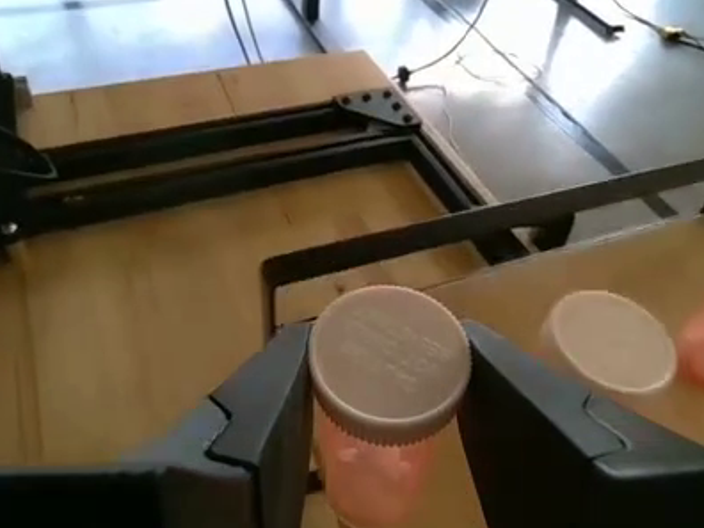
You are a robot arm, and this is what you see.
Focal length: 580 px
When you look at this photo, can you tell me which of the two, the pink medicine bottle at (x=381, y=392) or the surface at (x=443, y=25), is positioned farther away from the camera that took it?
The surface at (x=443, y=25)
Does the surface at (x=233, y=105) appear deeper in the image than the surface at (x=692, y=82)?
No
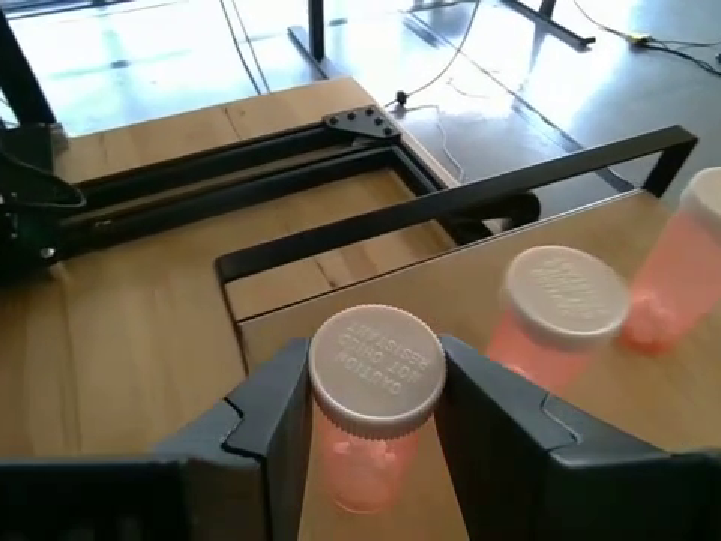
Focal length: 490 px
When you look at this photo, can you tell me which of the two, the surface at (x=505, y=436) or the surface at (x=272, y=152), is positioned farther away from the camera that took it?
The surface at (x=272, y=152)
Does the surface at (x=655, y=343) appear deeper in the image than the pink bottle at (x=370, y=414)?
Yes
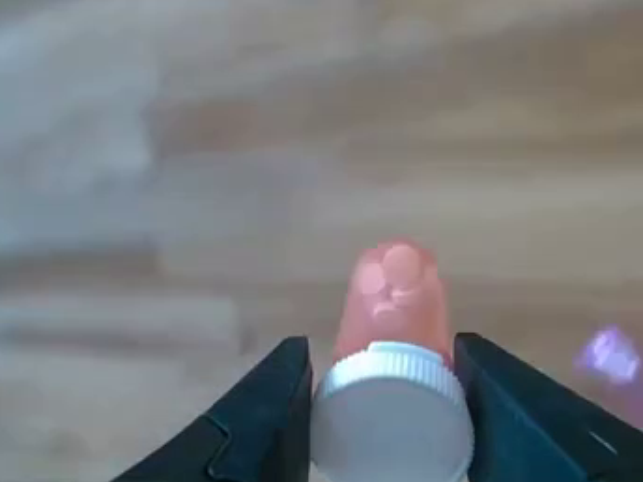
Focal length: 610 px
When you look at this photo, can you tell me which of the two, the surface at (x=23, y=411) or the pink bottle at (x=387, y=294), is positioned farther away from the camera that took it?
The surface at (x=23, y=411)
Does the surface at (x=628, y=436) appear deeper in the image than the surface at (x=77, y=73)?
No
